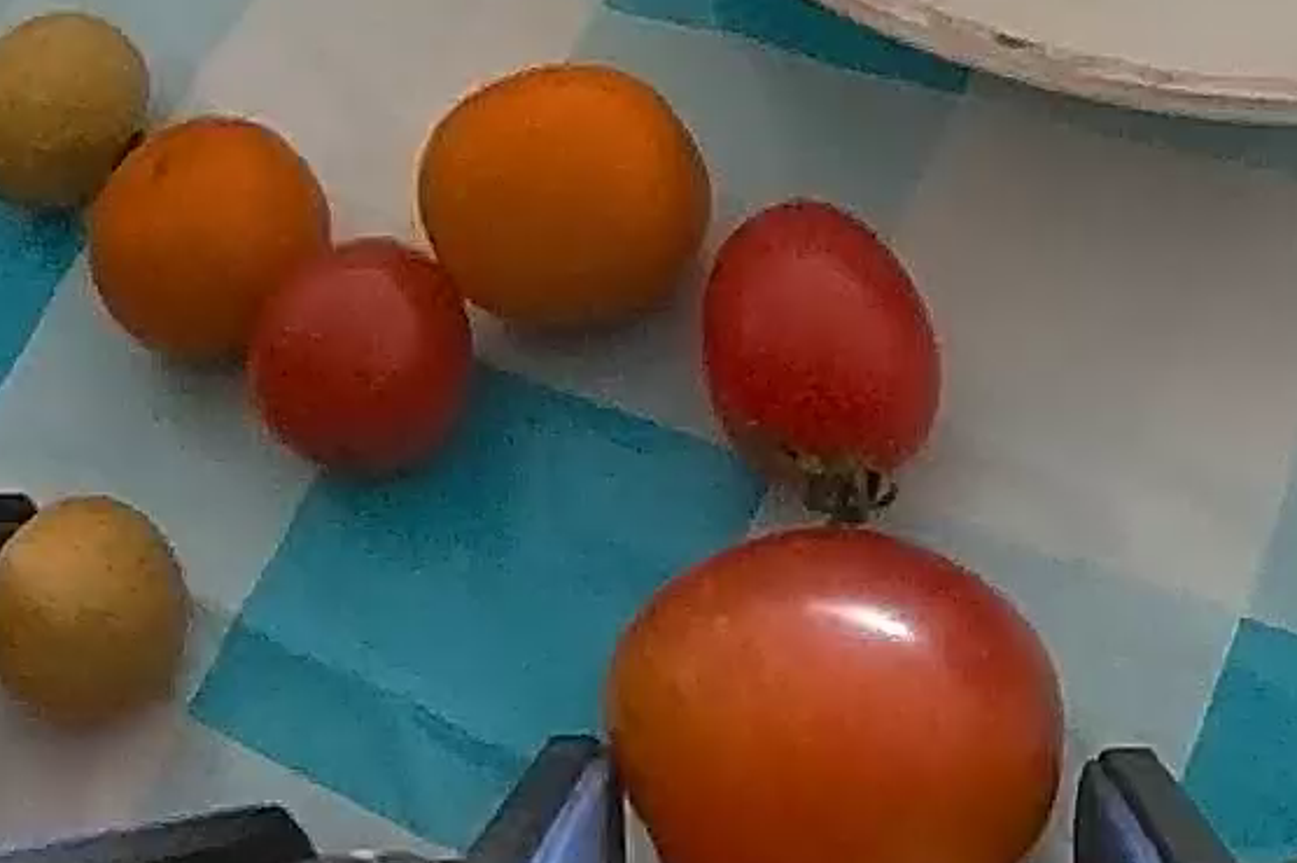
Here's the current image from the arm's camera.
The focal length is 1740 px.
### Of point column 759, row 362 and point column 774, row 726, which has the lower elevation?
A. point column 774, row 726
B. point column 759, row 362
B

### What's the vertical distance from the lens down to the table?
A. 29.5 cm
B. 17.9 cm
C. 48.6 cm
B

